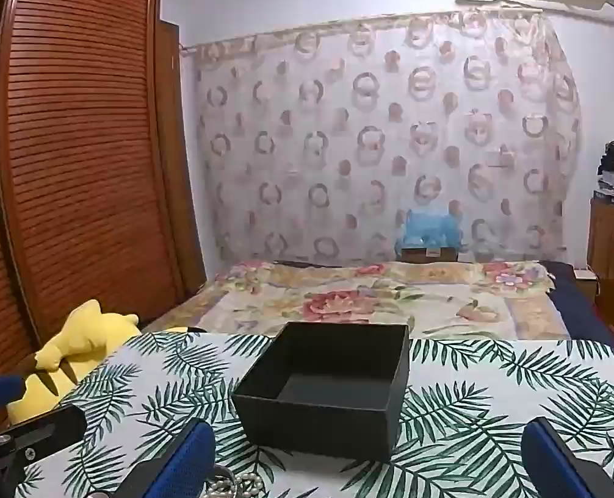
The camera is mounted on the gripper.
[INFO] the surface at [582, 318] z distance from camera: 0.92m
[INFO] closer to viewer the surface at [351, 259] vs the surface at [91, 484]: the surface at [91, 484]
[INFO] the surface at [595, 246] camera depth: 1.70m
